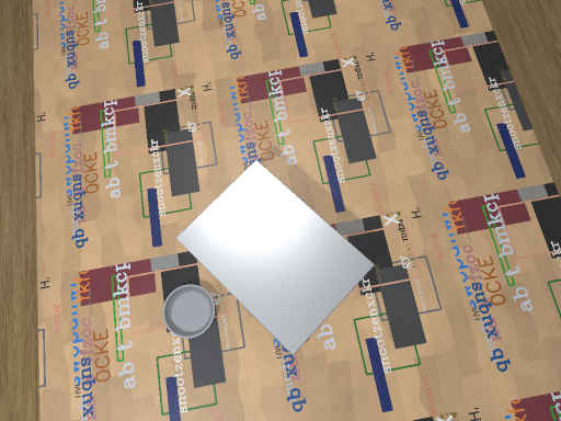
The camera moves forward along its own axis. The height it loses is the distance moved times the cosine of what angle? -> Roughly 17 degrees
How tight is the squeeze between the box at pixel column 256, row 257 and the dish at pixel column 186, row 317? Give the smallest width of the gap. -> Roughly 2 cm
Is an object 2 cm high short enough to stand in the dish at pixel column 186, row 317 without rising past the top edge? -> No
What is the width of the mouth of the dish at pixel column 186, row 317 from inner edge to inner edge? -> Roughly 6 cm
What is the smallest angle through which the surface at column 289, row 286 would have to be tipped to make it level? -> Roughly 0 degrees
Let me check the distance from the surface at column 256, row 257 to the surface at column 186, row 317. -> Roughly 12 cm
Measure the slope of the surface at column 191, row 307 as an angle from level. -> Roughly 0 degrees
